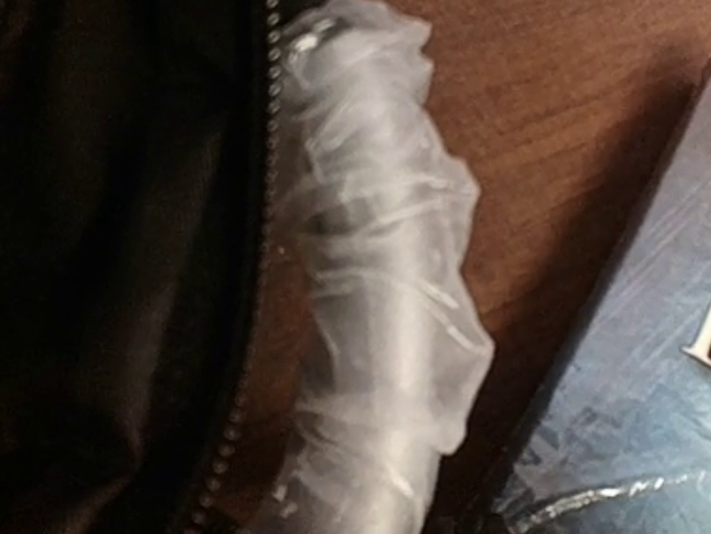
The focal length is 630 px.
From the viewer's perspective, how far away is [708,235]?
11.5cm

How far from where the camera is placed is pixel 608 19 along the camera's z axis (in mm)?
140

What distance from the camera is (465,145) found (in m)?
0.124

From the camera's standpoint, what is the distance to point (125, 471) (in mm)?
97

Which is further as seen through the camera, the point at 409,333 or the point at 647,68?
the point at 647,68

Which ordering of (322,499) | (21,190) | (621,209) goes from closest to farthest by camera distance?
(322,499) < (21,190) < (621,209)

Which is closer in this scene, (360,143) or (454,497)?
(360,143)

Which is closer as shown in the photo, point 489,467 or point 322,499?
point 322,499

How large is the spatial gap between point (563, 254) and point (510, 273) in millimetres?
13

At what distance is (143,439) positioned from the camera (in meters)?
0.100

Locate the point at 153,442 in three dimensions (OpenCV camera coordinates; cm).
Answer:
(-3.4, 2.9, 10.0)

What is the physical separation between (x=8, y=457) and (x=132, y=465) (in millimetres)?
22

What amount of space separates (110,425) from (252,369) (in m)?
0.026

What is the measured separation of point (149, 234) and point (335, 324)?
40mm

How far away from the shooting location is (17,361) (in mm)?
98

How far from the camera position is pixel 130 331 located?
0.102 meters

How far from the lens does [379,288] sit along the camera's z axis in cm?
8.4

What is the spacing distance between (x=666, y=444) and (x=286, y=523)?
0.226 feet

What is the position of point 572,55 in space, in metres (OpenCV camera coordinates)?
(0.050, -0.049, 0.135)

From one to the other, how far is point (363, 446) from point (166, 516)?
0.118ft

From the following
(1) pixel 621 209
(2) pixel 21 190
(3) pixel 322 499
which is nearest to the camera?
(3) pixel 322 499

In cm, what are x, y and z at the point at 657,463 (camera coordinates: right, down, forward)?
(5.3, 3.7, 10.1)

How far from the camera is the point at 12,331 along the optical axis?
0.098 m
